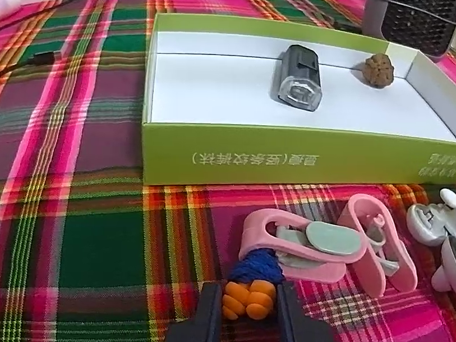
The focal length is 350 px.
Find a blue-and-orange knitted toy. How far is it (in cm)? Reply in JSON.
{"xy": [249, 292], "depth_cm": 11.8}
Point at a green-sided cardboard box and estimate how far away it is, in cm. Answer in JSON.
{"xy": [215, 125], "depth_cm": 13.8}
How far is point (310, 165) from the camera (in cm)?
16.6
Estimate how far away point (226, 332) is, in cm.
12.2
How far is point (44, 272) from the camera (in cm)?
12.3
